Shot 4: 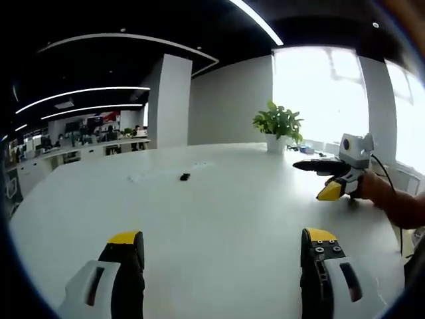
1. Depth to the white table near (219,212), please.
Roughly 21.5 centimeters.
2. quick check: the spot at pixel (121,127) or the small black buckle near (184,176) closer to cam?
The small black buckle near (184,176), I think.
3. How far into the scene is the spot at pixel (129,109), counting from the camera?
Maybe 491.7 centimeters.
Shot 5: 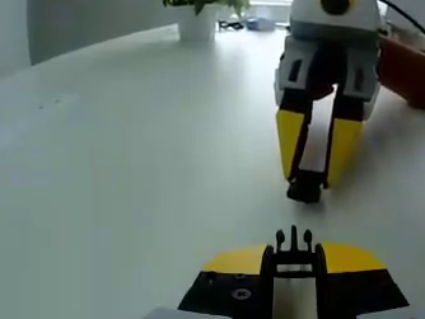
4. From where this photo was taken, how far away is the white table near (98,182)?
The camera is 21.6 centimeters from the white table near (98,182).
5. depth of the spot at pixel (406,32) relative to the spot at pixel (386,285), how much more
141.3 centimeters, approximately.
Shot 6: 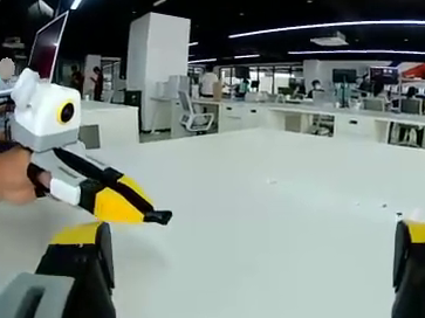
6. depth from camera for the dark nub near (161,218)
It's 23.3 centimeters away.
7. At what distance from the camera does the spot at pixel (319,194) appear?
It's roughly 37.9 centimeters from the lens.
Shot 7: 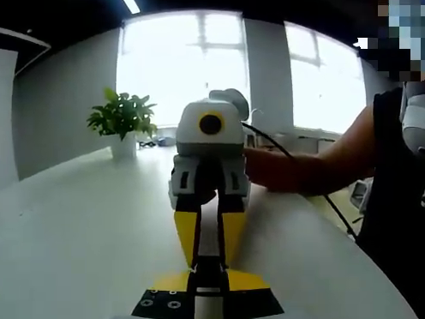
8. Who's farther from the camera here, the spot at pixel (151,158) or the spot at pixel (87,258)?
That would be the spot at pixel (151,158).
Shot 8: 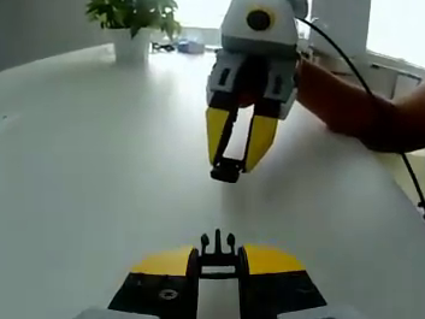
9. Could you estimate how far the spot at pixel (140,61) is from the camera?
About 85.3 centimeters.
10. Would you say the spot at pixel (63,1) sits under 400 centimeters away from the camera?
yes
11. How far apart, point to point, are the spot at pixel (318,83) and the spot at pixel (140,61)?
I'd say 71.2 centimeters.
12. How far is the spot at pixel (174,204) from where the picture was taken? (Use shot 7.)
17.3 centimeters from the camera.
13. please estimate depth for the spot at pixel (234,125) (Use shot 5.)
The spot at pixel (234,125) sits about 28.7 centimeters away.
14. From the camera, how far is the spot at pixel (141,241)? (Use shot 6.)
I'd estimate 26.7 centimeters.
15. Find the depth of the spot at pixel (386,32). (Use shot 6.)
It's 358.7 centimeters away.
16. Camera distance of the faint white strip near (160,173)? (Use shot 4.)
Looks like 38.7 centimeters.
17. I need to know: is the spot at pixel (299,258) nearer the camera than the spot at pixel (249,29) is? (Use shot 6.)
yes
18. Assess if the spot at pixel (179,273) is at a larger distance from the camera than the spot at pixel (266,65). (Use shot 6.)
no
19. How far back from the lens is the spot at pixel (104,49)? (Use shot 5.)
Looks like 86.9 centimeters.
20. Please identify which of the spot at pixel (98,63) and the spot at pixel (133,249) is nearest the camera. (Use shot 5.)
The nearer one is the spot at pixel (133,249).
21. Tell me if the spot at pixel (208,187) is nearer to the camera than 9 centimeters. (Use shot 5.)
no
